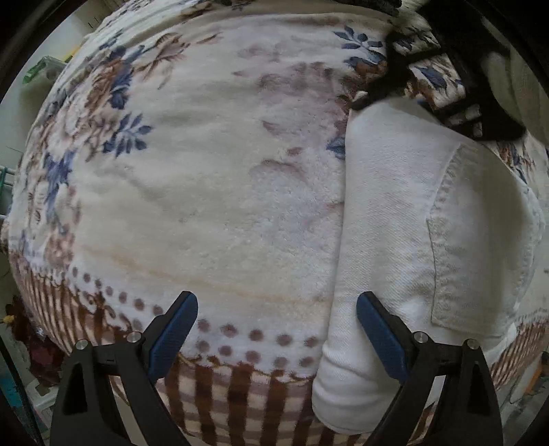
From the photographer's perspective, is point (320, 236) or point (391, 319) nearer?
point (391, 319)

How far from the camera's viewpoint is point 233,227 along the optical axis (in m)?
0.14

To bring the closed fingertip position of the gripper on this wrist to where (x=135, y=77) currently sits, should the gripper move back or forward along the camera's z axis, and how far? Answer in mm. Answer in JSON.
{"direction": "forward", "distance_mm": 32}

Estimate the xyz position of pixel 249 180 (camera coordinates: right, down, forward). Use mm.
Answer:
(-18, -36, 144)

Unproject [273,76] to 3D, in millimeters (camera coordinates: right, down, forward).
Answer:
(-2, -141, 153)

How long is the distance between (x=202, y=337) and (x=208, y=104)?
0.620 ft

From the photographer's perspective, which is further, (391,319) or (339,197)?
(339,197)

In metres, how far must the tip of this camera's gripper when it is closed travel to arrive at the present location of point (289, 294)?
0.01

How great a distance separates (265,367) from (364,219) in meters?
0.12

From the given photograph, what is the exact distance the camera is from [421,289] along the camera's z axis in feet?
0.32

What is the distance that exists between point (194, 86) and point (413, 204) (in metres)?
0.21

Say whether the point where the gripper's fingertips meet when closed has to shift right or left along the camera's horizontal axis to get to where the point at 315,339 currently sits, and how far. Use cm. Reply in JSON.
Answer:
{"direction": "right", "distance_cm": 2.8}

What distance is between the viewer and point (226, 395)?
0.417ft

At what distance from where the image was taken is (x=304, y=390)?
12.6cm

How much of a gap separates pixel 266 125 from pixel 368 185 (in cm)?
8.9

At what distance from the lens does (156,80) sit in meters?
0.16

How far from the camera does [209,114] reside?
151 millimetres

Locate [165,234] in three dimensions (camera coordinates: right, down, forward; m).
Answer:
(-0.082, 0.002, 0.142)

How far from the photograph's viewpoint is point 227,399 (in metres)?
0.13

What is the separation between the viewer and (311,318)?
13.3cm

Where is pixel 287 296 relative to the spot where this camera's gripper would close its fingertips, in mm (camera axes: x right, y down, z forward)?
(8, 8, 5)

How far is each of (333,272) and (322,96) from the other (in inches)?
5.62

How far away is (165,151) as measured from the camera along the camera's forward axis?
0.15m

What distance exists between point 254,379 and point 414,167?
0.19 metres

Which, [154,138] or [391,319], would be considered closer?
[391,319]
